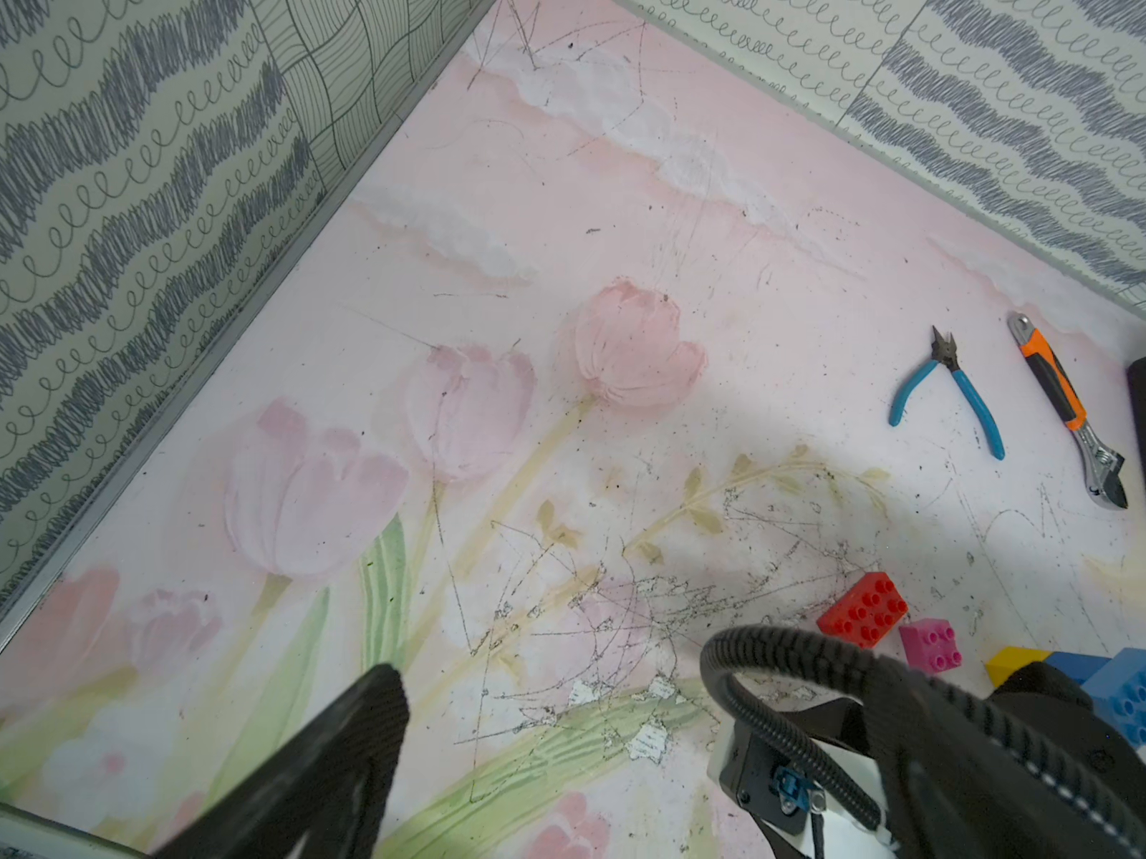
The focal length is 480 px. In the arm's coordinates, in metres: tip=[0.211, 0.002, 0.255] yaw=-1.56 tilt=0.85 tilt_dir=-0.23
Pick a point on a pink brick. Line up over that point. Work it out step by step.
Pink brick: pixel (929, 636)
Going straight down, the gripper lands at: (539, 630)
Error right in the picture ≈ 0.287 m
Error up in the picture ≈ -0.007 m
Picture right, in the arm's axes = (cos(yaw), sin(yaw)) = (cos(-1.56), sin(-1.56)) = (0.011, -1.000)
Picture up, in the arm's axes = (-sin(yaw), cos(yaw)) = (1.000, 0.011)
Move = error right × picture right + error up × picture up = 0.287 × (0.011, -1.000) + (-0.007) × (1.000, 0.011) = (-0.004, -0.287) m
Goal = tip + move = (0.211, 0.002) + (-0.004, -0.287) = (0.207, -0.285) m
Length of the move = √((-0.004)² + (-0.287)²) = 0.287 m
Lined up before moving (within 0.02 m)? 0.287 ≥ 0.02, so no
